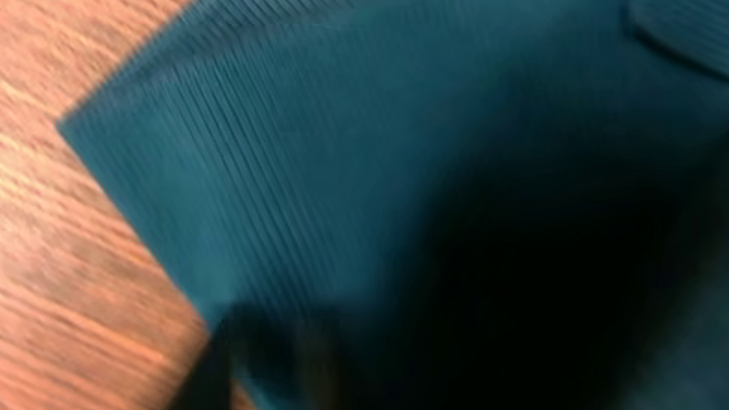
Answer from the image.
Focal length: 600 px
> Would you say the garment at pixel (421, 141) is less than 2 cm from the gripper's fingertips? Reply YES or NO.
NO.
